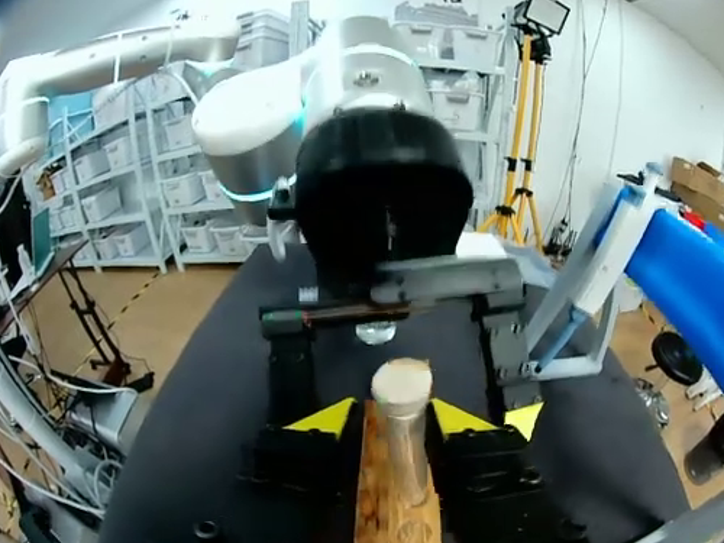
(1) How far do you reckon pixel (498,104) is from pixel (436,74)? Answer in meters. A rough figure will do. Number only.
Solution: 0.4
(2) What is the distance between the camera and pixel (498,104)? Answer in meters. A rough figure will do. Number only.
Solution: 1.6
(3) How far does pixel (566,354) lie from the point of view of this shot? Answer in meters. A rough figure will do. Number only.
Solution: 0.4
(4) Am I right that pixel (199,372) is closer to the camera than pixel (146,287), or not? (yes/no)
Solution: Yes
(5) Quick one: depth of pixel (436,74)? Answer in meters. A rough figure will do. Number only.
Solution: 1.6
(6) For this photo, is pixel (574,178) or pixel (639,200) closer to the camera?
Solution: pixel (639,200)
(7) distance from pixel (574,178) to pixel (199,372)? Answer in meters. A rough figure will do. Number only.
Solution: 2.7
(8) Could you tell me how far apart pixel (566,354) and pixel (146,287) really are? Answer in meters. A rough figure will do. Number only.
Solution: 2.7
